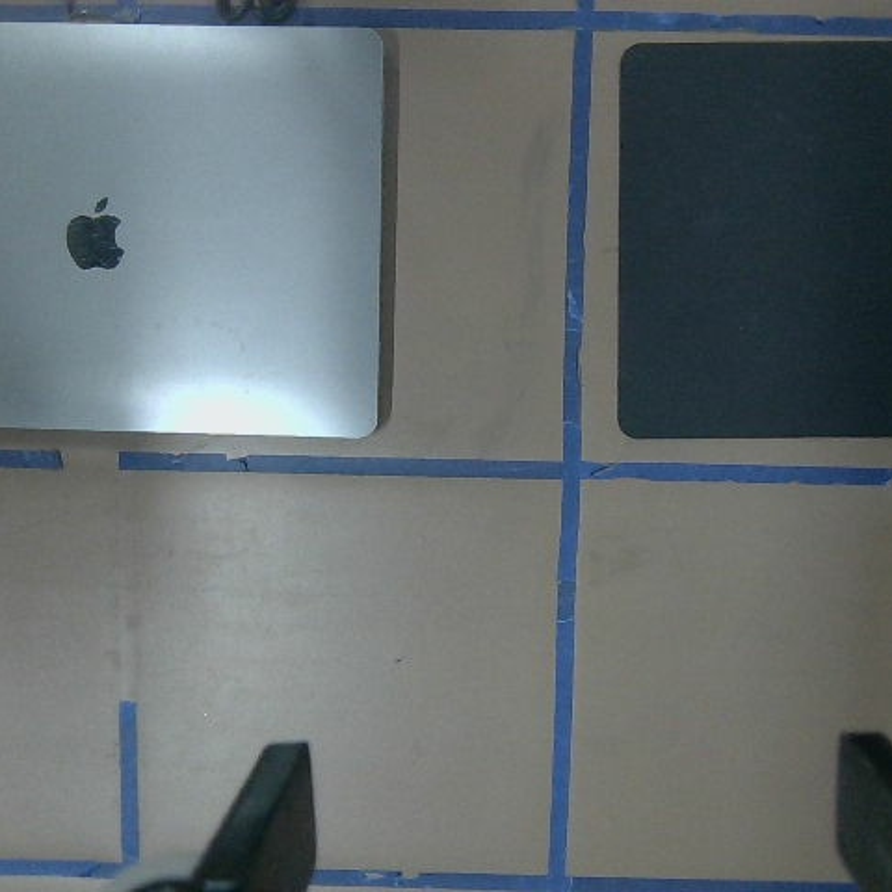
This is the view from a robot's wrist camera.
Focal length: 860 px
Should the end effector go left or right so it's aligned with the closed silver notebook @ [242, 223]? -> Left
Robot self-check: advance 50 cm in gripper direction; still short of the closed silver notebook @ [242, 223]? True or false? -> False
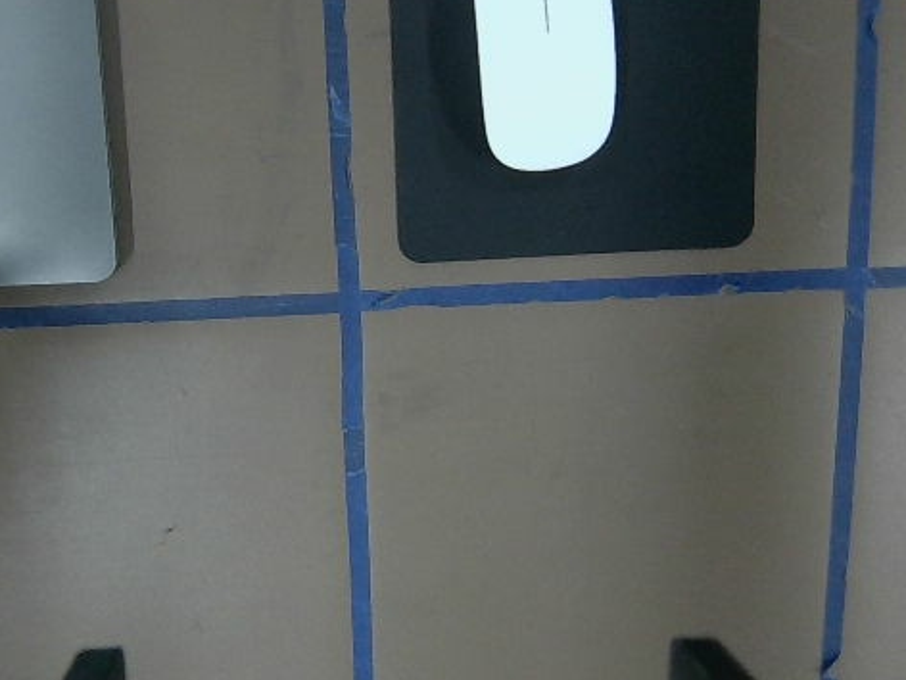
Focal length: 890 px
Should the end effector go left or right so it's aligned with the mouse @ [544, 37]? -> Right
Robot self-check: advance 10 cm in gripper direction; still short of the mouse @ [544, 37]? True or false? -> True
